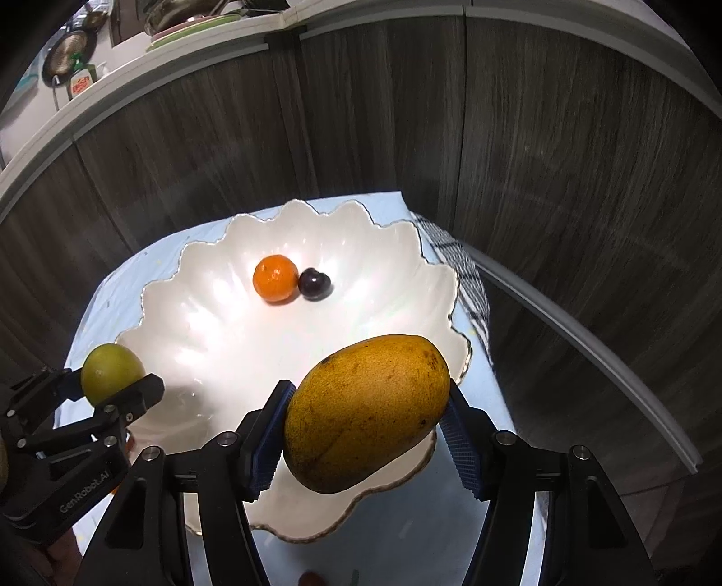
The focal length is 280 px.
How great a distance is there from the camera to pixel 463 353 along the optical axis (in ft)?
0.473

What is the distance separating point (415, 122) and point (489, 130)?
109 millimetres

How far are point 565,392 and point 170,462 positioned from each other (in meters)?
0.471

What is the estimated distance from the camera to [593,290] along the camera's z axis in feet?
0.761

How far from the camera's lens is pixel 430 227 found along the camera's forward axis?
1.053 ft

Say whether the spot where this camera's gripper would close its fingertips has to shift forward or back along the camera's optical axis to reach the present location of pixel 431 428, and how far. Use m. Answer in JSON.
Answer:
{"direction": "back", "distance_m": 0.036}

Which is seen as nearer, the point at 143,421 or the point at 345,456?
the point at 345,456

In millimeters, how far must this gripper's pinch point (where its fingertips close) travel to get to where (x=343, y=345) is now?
101

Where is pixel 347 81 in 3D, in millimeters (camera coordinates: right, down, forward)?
(-27, -358, 325)

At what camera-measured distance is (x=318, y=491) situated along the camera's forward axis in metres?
0.088

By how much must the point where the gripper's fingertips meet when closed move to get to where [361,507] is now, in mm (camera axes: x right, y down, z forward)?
(-3, 96, 23)

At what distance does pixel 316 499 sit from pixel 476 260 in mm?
350

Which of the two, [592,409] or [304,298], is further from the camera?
[592,409]

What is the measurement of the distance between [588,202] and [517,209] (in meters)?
0.090

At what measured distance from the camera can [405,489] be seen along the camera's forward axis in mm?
157

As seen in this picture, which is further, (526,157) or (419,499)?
(526,157)

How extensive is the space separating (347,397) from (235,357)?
0.179 metres

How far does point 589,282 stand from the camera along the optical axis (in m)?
0.233

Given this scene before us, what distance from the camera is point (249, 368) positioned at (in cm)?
22.1

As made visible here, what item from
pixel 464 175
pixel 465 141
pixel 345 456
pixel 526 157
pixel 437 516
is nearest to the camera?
pixel 345 456

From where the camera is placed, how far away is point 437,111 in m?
0.262

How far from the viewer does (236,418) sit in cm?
19.3

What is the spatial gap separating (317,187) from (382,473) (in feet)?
2.093

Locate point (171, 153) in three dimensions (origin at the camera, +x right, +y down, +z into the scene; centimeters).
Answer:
(-34.8, -28.3, 34.9)

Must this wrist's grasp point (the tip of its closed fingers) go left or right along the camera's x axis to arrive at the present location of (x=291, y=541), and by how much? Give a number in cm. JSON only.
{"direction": "left", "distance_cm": 3.5}

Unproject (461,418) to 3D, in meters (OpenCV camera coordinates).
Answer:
(0.032, 0.036, 0.084)

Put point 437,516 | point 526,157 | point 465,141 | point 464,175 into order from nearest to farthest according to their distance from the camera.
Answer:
1. point 437,516
2. point 526,157
3. point 465,141
4. point 464,175
